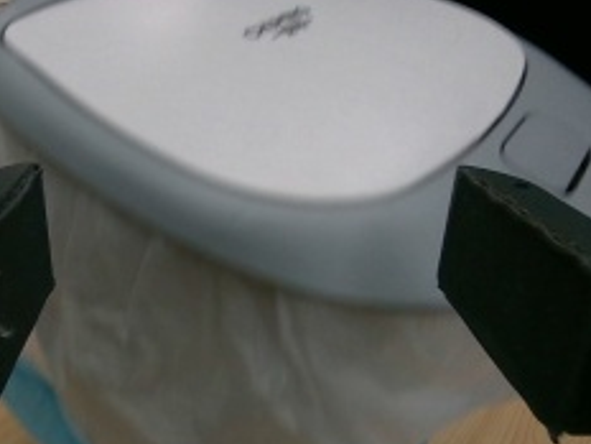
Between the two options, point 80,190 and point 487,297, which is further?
point 80,190

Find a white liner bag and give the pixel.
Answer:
[233,371]

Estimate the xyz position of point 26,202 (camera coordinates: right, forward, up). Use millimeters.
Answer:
(-46, 90, 3)

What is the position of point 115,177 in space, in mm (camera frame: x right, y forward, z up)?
(-47, 140, 12)

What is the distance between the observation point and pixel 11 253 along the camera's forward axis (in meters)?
0.08

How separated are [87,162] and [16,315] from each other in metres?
0.07

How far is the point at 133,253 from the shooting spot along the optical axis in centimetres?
14.8

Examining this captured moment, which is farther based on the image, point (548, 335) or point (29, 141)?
point (29, 141)

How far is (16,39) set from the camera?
0.571 feet

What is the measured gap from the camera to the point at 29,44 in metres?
0.17

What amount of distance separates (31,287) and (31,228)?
11 millimetres

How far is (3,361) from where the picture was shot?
82 mm

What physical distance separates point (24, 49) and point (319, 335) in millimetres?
131

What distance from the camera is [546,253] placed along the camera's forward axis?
87 mm

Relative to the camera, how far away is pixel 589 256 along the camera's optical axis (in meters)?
0.08

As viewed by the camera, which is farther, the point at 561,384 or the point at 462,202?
the point at 462,202

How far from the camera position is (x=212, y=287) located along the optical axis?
0.477 ft

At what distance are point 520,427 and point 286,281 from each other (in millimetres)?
325
